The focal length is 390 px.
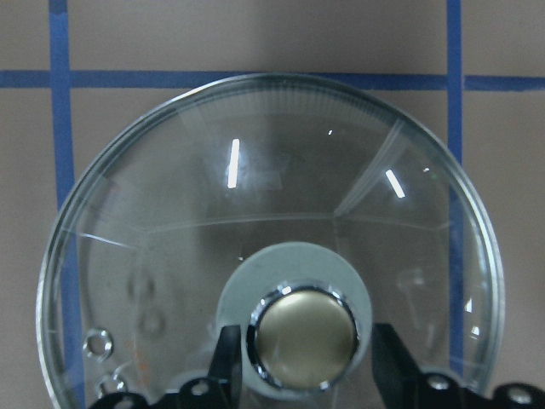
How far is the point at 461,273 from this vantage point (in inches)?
9.91

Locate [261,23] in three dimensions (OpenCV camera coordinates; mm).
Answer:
(-9, -107, 234)

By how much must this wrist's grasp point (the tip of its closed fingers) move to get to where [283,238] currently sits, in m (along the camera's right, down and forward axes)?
(-0.008, -0.038, 0.070)

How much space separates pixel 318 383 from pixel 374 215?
0.376ft

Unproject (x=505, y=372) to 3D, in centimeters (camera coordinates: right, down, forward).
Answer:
(15.5, 11.4, 26.5)

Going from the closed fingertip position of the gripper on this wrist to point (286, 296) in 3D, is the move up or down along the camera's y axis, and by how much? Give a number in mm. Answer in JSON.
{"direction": "up", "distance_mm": 24}

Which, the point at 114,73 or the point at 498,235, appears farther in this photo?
the point at 498,235

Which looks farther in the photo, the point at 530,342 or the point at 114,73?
the point at 530,342

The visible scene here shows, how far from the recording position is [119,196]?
212 millimetres

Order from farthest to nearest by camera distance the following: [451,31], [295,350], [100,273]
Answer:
[451,31], [100,273], [295,350]

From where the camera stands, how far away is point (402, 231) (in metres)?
0.241

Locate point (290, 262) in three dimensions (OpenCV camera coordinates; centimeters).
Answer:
(0.6, 2.4, 16.2)

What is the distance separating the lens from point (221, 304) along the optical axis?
161 mm

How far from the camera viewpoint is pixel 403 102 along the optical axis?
0.247 metres

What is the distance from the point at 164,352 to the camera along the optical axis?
224 mm

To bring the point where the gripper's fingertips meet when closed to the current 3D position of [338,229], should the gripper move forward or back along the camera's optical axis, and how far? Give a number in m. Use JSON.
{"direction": "forward", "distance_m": 0.073}

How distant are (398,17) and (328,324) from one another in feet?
0.641

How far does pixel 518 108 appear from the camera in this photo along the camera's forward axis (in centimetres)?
25.7

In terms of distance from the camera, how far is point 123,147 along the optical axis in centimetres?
21.5

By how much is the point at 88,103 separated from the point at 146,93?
33 millimetres

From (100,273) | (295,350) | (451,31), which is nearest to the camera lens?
(295,350)

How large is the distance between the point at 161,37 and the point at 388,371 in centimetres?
20.7

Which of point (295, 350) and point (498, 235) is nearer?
point (295, 350)

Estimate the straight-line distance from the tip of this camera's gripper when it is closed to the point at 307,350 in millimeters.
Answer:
10

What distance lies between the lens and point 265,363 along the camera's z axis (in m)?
0.147

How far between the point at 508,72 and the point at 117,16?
0.245 meters

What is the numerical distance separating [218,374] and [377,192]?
0.149 m
